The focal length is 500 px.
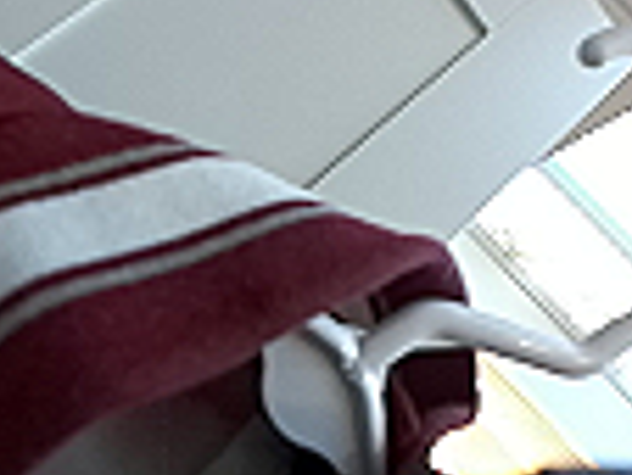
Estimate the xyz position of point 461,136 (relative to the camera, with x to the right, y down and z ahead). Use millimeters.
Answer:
(106, -75, 392)

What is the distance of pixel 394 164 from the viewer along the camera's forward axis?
1.205 ft

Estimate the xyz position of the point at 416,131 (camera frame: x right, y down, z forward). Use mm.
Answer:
(72, -77, 378)

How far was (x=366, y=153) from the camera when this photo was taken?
0.359m

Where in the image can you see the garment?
(69, 293)

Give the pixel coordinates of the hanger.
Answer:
(517, 343)

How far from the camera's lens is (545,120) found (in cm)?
42.3

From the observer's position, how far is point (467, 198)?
0.387 metres

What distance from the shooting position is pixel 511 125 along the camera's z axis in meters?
0.409

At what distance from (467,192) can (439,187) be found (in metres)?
0.023

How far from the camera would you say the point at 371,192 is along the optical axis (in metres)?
0.358

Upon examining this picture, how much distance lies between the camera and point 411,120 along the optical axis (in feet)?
1.240

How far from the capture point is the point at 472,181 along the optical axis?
0.390 metres
